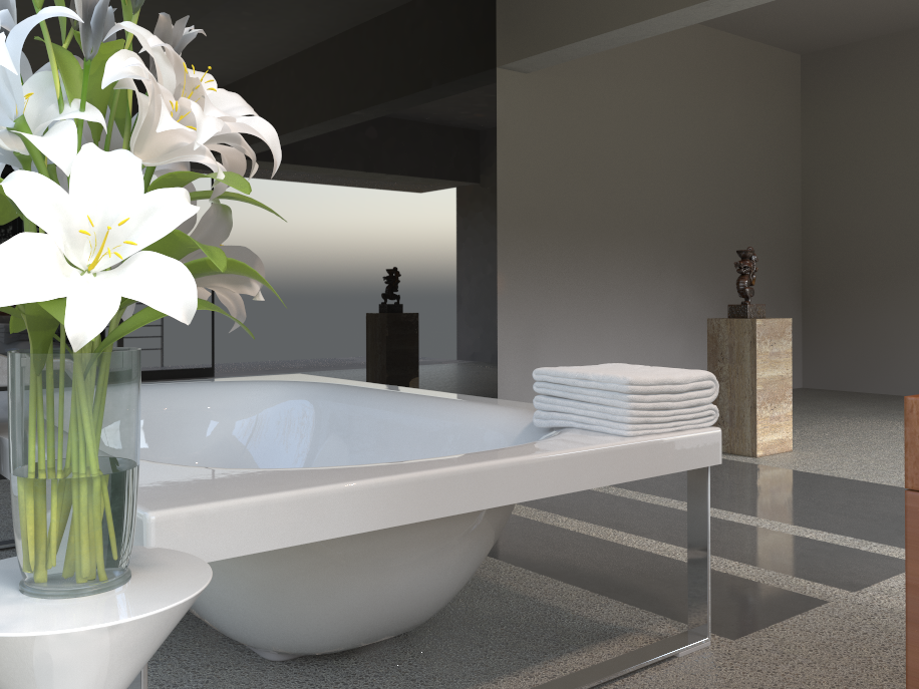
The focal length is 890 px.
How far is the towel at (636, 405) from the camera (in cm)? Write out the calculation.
Opposite edges: (533, 399), (715, 399)
Real span ≈ 42.8 cm
Span in the image = 715 − 533 = 182 px
Distance = focal length × real span / span in the image = 890 × 42.8 / 182 = 209.3 cm
